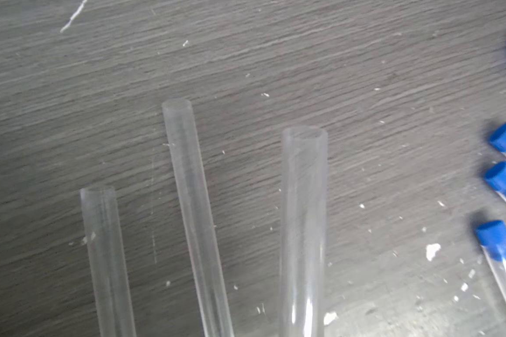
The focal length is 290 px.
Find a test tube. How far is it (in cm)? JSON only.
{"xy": [105, 247], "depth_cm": 15.4}
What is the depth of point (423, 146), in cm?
18.2
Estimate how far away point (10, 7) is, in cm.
16.1
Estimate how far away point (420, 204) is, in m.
0.178
